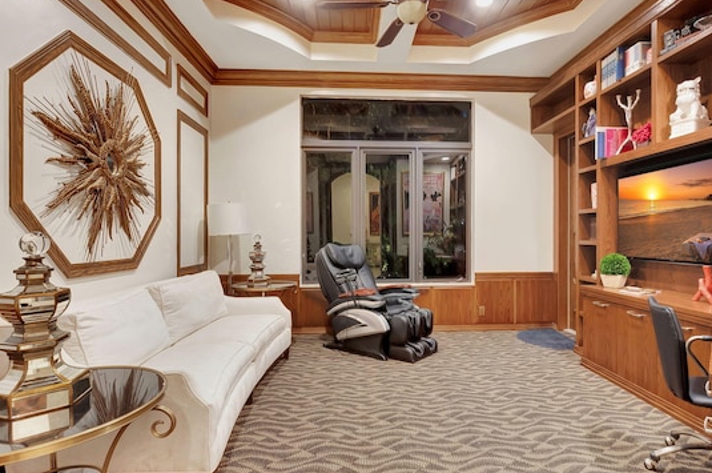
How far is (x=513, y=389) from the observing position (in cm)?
310

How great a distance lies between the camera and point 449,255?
17.4ft

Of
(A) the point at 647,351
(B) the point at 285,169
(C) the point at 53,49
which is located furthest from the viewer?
(B) the point at 285,169

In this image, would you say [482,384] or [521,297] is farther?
[521,297]

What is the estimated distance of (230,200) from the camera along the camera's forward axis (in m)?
5.03

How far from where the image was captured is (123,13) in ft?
10.0

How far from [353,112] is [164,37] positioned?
221 cm

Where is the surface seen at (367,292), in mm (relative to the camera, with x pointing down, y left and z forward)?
(564, -128, 4218)

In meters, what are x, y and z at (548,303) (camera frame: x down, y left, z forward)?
(0.83, -2.39, 5.05)

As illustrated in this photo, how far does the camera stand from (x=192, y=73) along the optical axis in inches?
173

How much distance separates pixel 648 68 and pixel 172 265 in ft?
13.9

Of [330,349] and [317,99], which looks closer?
[330,349]

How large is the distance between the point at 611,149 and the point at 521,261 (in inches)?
74.5

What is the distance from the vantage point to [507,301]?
16.6ft

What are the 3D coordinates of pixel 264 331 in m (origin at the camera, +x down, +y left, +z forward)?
(0.70, 0.67, 3.14)

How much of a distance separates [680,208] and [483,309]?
97.1 inches

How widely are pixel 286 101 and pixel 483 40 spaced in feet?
7.62

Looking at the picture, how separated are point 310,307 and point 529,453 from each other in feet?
10.5

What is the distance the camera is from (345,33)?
455cm

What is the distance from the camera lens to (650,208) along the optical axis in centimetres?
330

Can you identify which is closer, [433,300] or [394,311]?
[394,311]

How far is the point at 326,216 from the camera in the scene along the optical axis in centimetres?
526

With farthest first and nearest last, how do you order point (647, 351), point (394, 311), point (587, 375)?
point (394, 311) → point (587, 375) → point (647, 351)
